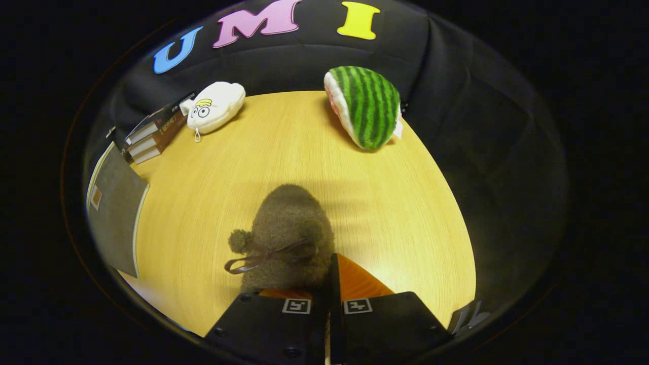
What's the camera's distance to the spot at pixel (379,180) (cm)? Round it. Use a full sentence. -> Measured from the camera, the spot at pixel (379,180) is 26 centimetres away.
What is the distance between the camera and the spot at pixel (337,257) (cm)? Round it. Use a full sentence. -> Along the camera's viewing axis, the spot at pixel (337,257) is 13 centimetres out.
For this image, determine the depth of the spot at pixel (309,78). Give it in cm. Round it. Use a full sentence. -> The distance from the camera to the spot at pixel (309,78) is 55 centimetres.
